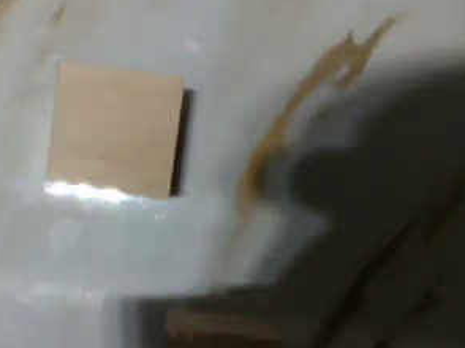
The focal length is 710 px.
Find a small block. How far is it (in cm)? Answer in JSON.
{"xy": [116, 125], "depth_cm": 28.2}
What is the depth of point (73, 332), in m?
0.334
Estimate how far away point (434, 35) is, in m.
0.326
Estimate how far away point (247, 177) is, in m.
0.330
